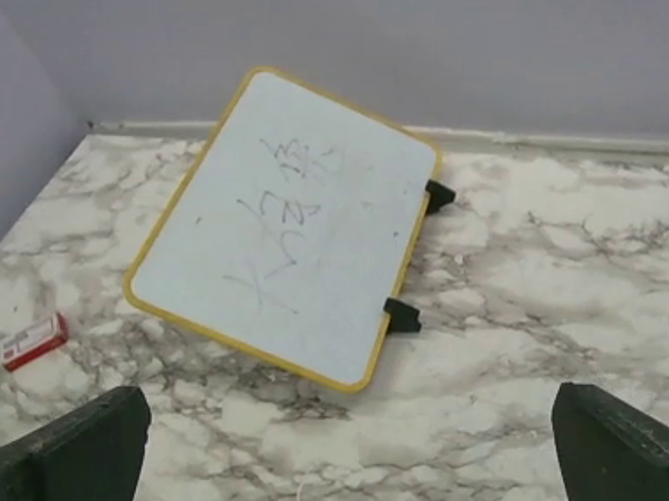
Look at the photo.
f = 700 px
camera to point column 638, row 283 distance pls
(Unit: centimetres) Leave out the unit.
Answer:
58
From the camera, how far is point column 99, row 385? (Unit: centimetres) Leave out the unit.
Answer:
69
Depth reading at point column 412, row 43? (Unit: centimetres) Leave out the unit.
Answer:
72
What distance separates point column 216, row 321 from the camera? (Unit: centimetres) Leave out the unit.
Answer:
56
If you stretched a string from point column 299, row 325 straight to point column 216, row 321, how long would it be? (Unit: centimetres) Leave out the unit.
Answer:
7
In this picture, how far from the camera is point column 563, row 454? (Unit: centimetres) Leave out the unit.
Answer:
14
